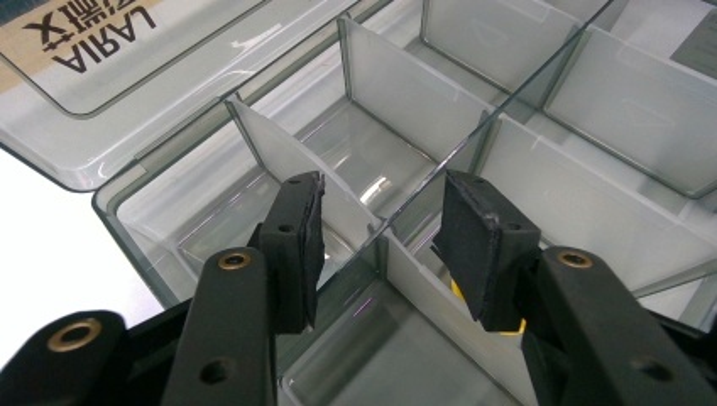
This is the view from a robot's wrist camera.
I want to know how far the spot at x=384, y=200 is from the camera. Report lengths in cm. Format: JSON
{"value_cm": 13.9}

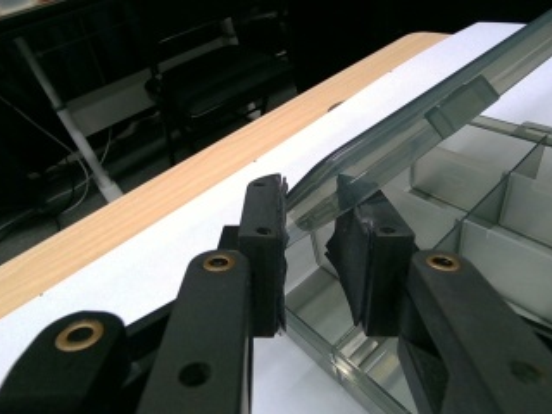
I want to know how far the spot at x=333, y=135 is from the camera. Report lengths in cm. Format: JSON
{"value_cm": 35.2}

